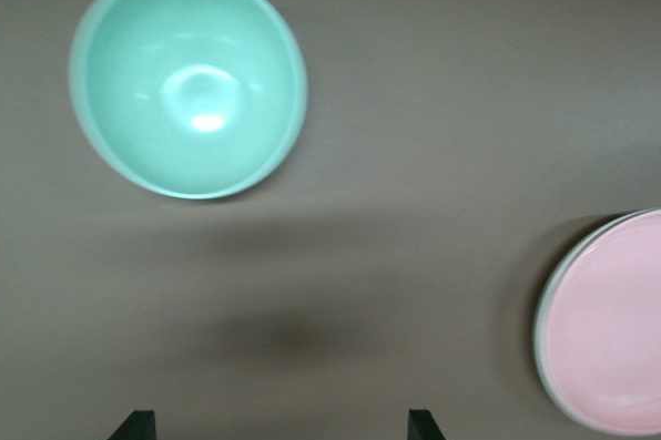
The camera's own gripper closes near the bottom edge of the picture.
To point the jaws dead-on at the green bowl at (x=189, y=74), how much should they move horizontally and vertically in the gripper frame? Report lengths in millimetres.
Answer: left 74 millimetres; up 177 millimetres
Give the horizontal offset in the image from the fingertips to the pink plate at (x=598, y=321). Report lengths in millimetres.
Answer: right 260 millimetres
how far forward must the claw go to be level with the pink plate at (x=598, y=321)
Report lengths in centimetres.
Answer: approximately 20.4 centimetres
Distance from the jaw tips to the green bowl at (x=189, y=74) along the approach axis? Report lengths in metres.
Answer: approximately 0.151 metres
